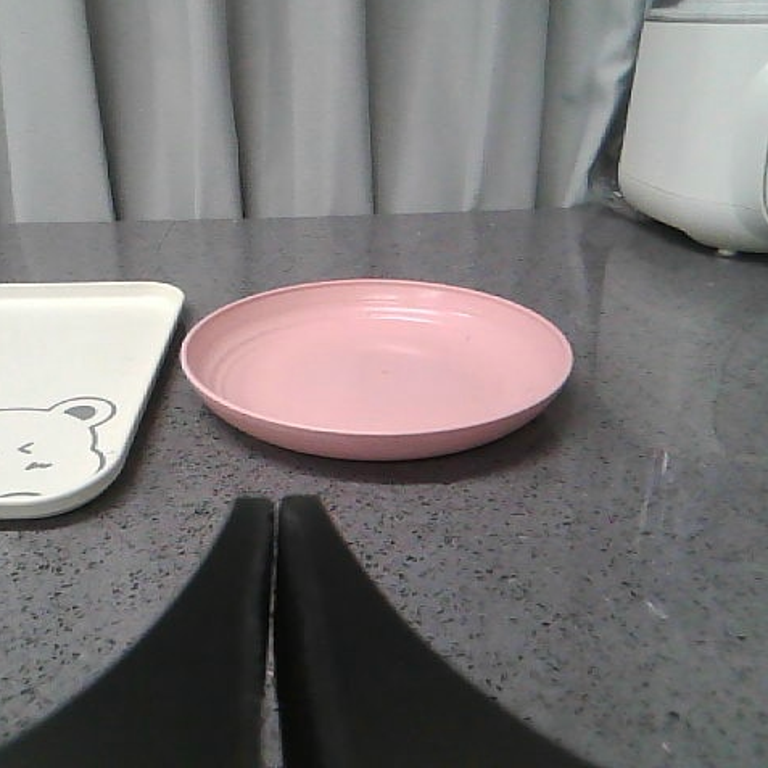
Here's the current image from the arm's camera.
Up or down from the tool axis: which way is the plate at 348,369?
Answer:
down
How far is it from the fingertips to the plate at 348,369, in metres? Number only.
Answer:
0.322
